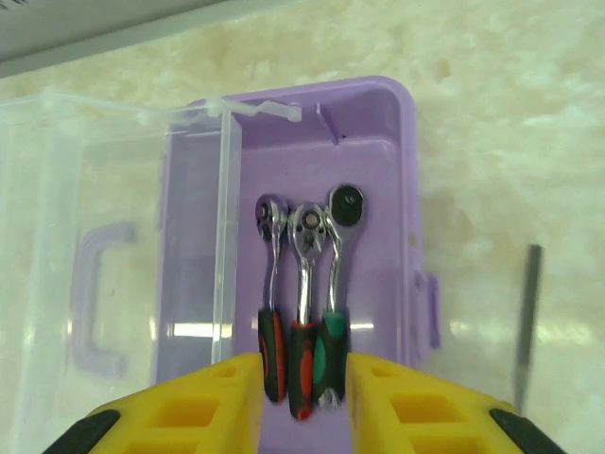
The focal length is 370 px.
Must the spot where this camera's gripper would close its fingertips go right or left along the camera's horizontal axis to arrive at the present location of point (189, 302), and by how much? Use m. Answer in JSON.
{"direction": "left", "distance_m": 0.070}

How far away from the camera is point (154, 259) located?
31.9cm

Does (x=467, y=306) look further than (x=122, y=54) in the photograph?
No

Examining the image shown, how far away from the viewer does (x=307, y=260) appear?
0.26m

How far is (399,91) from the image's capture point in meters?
0.20

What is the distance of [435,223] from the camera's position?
0.26m

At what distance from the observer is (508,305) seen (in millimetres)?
239

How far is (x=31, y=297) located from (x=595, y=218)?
0.47 meters

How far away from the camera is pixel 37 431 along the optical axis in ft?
1.08

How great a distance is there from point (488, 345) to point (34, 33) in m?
0.51

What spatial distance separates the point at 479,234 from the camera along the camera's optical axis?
249mm

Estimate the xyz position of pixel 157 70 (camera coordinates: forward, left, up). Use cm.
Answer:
(34.6, 13.6, 15.0)

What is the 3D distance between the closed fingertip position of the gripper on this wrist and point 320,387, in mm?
169

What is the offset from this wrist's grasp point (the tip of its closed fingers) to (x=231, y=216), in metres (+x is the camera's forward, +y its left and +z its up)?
(0.110, 0.040, 0.043)

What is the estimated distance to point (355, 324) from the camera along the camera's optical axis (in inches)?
10.35

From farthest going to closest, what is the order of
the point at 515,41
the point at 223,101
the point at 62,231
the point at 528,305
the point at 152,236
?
the point at 62,231 → the point at 152,236 → the point at 515,41 → the point at 528,305 → the point at 223,101

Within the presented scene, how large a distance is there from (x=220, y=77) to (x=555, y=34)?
0.838ft

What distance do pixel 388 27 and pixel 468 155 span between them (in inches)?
4.70

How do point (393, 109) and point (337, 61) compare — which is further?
point (337, 61)

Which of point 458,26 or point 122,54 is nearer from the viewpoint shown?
point 458,26

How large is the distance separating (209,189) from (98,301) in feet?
0.58

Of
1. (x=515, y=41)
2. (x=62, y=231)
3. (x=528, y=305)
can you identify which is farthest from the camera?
(x=62, y=231)

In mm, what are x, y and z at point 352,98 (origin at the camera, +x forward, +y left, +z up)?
(222, -30, 79)

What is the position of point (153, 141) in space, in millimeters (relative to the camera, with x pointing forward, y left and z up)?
(335, 135, 81)

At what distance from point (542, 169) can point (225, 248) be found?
0.21m

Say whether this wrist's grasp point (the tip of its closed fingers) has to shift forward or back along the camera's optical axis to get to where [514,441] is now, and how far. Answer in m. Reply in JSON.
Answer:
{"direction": "back", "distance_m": 0.038}

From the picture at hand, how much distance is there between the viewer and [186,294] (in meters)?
0.23
